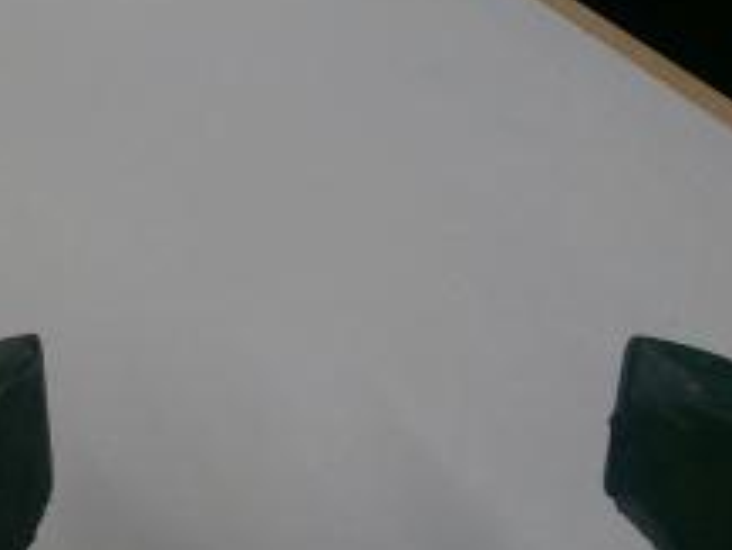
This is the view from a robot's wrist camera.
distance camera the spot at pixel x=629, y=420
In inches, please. 4 inches
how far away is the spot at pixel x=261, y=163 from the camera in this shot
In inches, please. 9 inches
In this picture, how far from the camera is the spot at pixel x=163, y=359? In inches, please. 7 inches
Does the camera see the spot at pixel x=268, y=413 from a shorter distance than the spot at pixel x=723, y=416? no
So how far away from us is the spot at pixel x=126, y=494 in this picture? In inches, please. 5 inches
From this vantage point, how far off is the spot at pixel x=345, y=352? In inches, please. 7 inches
